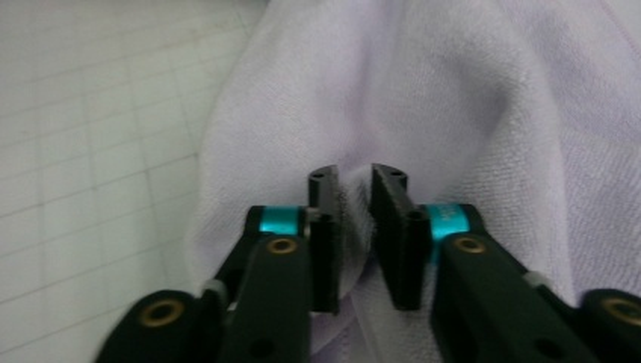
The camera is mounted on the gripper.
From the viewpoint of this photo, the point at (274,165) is 12.9 centimetres away.
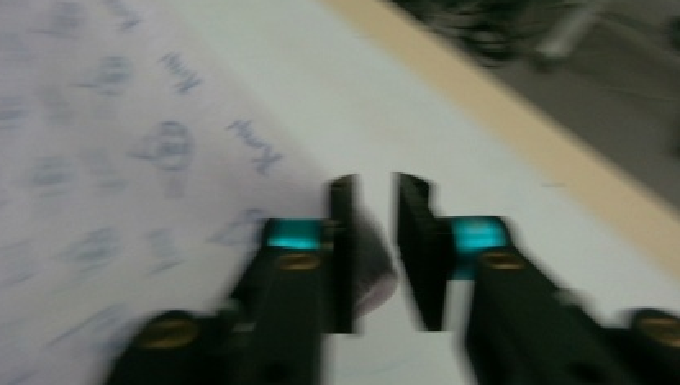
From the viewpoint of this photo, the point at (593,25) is 150.9 centimetres away.
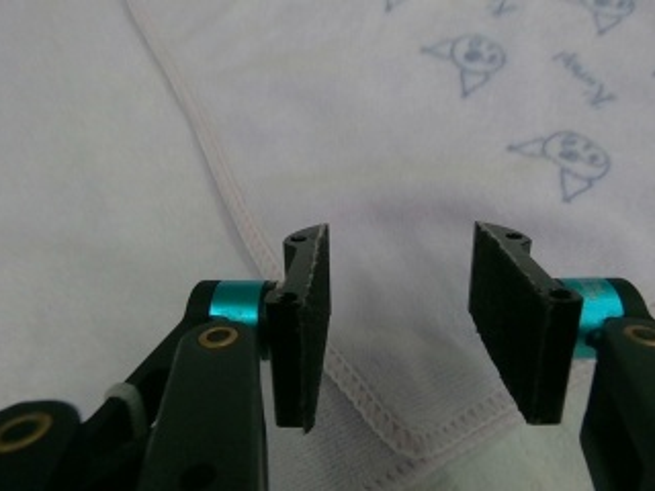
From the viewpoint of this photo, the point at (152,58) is 23.4 centimetres away.
